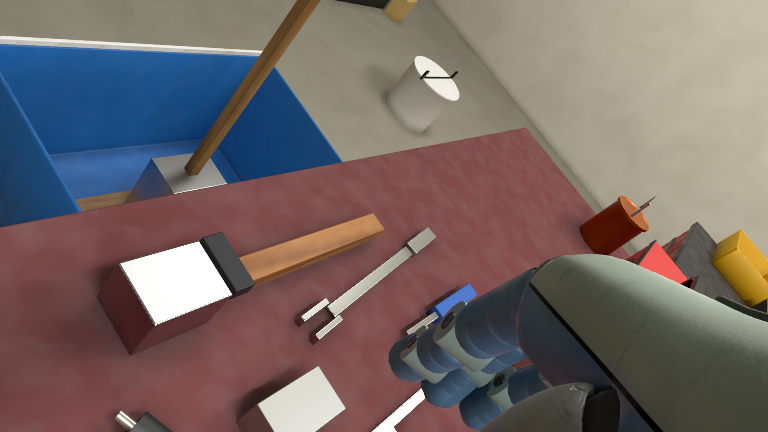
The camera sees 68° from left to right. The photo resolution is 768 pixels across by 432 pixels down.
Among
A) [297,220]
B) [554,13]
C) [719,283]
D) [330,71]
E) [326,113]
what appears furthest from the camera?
[554,13]

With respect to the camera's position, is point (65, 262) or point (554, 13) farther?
point (554, 13)

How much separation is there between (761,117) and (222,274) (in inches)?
166.15

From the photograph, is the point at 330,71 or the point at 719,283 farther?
the point at 330,71

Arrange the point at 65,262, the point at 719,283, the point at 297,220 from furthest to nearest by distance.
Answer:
1. the point at 719,283
2. the point at 297,220
3. the point at 65,262

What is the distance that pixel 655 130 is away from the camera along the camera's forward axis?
4.180 m

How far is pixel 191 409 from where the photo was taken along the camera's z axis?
1.977ft

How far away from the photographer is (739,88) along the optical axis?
12.629 feet

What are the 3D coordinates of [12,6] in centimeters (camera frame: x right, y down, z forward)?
(-122.6, -69.2, 189.4)

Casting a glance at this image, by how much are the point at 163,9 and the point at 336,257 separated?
77.83 inches

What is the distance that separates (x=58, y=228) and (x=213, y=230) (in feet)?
0.619

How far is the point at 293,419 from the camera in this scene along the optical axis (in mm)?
613

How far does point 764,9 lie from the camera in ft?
12.118

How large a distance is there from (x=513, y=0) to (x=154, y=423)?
4629 millimetres

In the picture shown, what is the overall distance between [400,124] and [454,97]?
0.328m

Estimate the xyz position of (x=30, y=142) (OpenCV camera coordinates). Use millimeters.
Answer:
(-719, -149, 1166)

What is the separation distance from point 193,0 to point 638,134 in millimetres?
3228

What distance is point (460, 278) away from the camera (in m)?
1.076

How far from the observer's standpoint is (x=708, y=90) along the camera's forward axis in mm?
3950

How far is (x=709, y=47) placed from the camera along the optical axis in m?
3.898

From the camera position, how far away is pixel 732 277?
2.224 meters

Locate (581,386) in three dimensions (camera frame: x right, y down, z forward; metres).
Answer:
(0.027, 0.023, 0.077)
